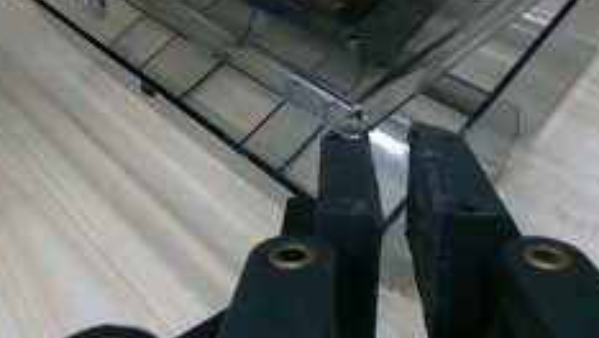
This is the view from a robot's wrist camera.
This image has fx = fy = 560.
### If I drew a straight line from the box @ (513, 121) to point (80, 78), how long would it be? Report lengths in inches. Roughly is fine. Digits only.
7

### If I drew a straight line from point (190, 252) to point (538, 257), how long would it be? Report lengths in inches. Roughly is fine. Digits only.
5

### What's the distance to point (80, 78) from the camera position? Report lengths in inches. Roughly is fine. Digits only.
10

### please estimate depth for the box @ (513, 121)
Report lengths in inches. Roughly is fine. Digits only.
6

### Compute the depth of point (318, 262) in camera coordinates. Report lengths in inches. Roughly is fine. Digits only.
3

